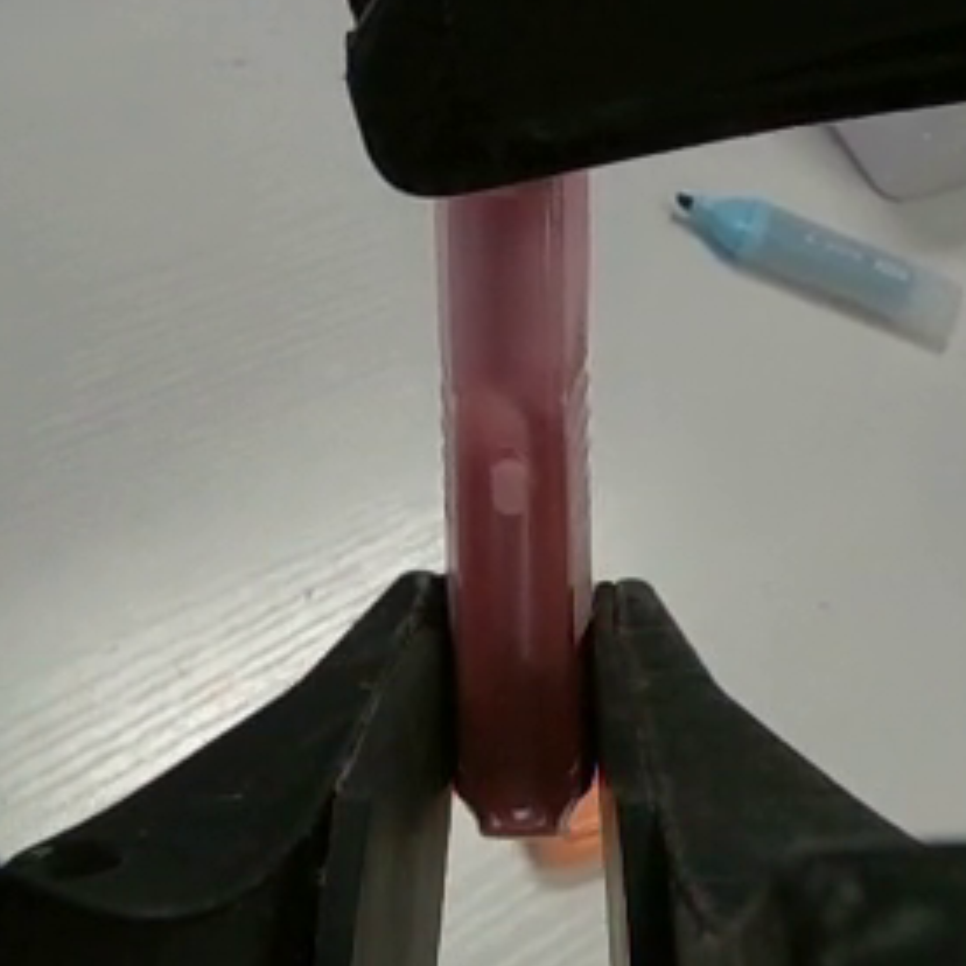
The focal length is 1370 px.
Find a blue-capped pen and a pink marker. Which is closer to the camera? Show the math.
Blue-capped pen: pixel (761, 239), depth ≈ 45.8 cm
Pink marker: pixel (512, 243), depth ≈ 11.5 cm
Depths: 11.5 < 45.8
Answer: pink marker
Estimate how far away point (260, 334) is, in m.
0.399
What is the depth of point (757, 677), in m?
0.381
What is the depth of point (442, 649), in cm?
12.5
